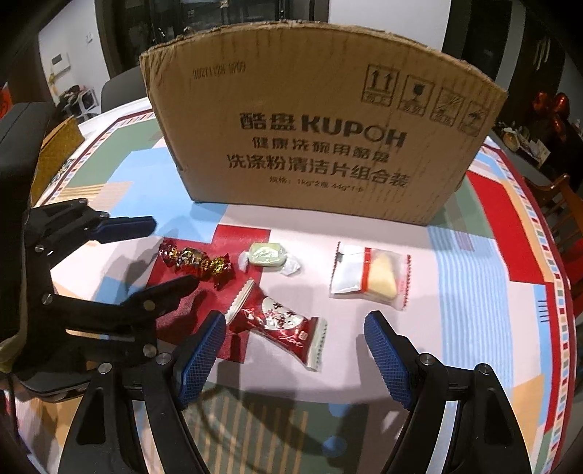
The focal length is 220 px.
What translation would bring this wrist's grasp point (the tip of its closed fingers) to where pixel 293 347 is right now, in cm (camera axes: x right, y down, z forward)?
(-0.2, 2.0, -0.6)

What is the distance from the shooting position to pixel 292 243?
0.575 ft

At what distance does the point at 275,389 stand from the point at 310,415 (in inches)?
1.12

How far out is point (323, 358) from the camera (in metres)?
0.133

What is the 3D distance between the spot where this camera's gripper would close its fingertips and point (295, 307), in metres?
0.021

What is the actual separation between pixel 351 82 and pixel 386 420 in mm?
202

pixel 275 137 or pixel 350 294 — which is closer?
pixel 275 137

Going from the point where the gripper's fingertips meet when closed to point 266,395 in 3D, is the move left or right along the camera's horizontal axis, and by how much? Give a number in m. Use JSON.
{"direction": "left", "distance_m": 0.019}

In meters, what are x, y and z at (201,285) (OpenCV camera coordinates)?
(-0.070, 0.025, 0.157)

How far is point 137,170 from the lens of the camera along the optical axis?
23.6 centimetres

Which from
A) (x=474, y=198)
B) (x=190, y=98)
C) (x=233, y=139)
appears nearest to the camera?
(x=190, y=98)

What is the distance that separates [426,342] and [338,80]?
0.178 meters

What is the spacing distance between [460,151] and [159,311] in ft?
0.696

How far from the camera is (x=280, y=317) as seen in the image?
12.9 centimetres

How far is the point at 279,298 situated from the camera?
0.504 feet

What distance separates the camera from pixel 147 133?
29.6cm

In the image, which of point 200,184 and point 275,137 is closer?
point 275,137

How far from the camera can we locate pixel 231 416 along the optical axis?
0.111m

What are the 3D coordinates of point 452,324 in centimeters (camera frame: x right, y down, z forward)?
(12.5, 5.8, 14.0)

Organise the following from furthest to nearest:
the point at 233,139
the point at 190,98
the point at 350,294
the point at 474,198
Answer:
the point at 474,198 > the point at 350,294 > the point at 233,139 > the point at 190,98

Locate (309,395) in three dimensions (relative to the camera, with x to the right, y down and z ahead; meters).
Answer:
(0.009, 0.090, 0.120)

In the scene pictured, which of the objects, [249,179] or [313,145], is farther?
[249,179]

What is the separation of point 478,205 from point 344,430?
0.282 meters

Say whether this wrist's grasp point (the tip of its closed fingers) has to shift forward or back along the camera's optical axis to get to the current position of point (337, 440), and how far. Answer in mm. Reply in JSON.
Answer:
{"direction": "back", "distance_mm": 26}

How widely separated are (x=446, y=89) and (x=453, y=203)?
6.65 inches

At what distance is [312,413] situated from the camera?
4.48 inches

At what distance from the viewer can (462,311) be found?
14.5 cm
